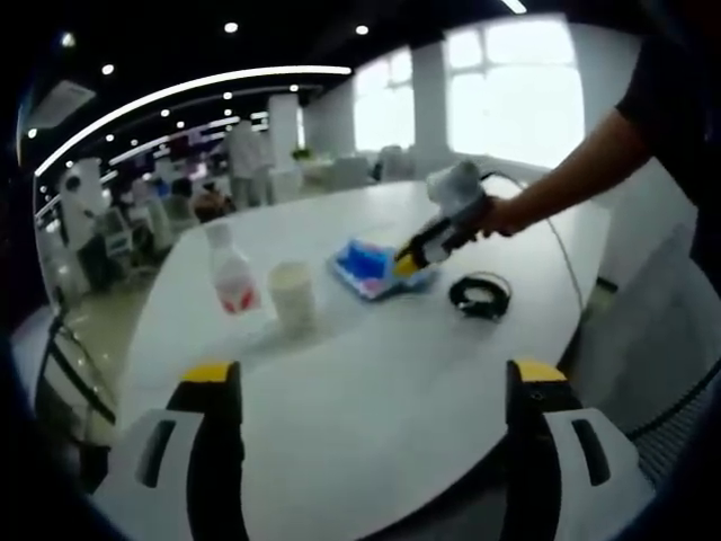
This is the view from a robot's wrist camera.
- the white paper cup long side: 9.9 cm
- the white paper cup camera depth: 29.2 cm
- the white round table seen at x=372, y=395 or the packet in front: The white round table
- the packet seen at x=370, y=264 / the white round table distance: 24.3 cm
